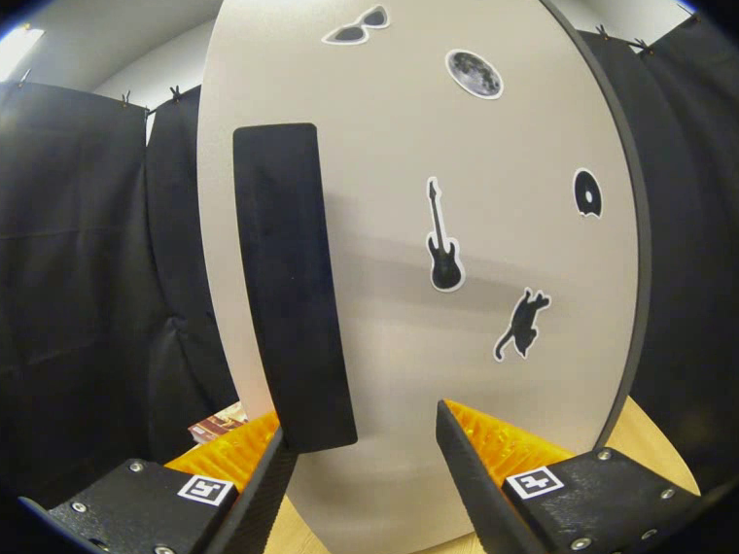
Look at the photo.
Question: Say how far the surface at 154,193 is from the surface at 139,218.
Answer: roughly 4.7 inches

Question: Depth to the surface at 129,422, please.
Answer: roughly 28.2 inches

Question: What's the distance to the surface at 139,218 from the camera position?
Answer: roughly 35.5 inches

